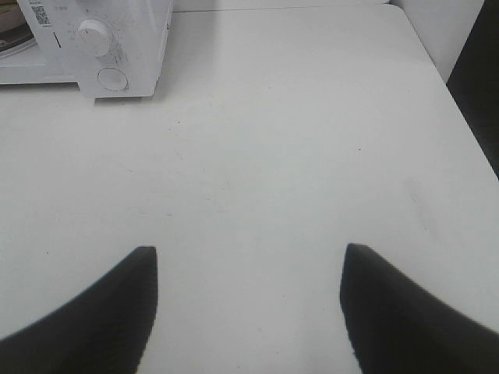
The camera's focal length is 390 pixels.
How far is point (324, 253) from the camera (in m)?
0.384
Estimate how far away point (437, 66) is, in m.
0.579
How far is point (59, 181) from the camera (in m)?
0.448
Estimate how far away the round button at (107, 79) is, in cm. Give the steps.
Actual size: about 3.6 cm
Edges: (97, 79), (127, 79)
Apparent size = 127 - 97 = 30 px
Depth = focal length * actual size / apparent size = 390 * 3.6 / 30 = 46.8 cm
